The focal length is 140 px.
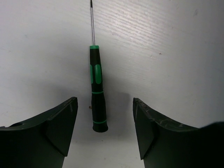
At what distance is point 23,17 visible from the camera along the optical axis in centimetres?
14.2

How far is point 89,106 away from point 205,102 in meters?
0.143

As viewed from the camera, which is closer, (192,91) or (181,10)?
(181,10)

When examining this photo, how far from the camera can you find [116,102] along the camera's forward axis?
16.8cm

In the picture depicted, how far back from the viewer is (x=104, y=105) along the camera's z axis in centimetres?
15.9

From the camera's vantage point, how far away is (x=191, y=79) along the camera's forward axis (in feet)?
0.521

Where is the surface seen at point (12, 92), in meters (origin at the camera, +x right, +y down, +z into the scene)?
(-0.118, 0.008, 0.165)

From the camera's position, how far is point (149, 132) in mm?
87

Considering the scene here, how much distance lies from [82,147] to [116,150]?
4.7cm

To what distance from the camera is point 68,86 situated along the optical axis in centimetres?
16.2

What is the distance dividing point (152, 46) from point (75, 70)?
0.088 metres

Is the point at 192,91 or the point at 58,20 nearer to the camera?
the point at 58,20

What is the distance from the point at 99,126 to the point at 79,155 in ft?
0.220

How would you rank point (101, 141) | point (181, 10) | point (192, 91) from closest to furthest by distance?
point (181, 10) → point (192, 91) → point (101, 141)

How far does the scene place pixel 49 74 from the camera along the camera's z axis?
15.9cm

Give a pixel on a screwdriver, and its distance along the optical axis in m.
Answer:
[97, 88], 0.149 m

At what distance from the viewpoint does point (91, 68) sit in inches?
5.74

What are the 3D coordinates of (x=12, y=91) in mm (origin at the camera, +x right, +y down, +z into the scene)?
(-117, 8, 165)
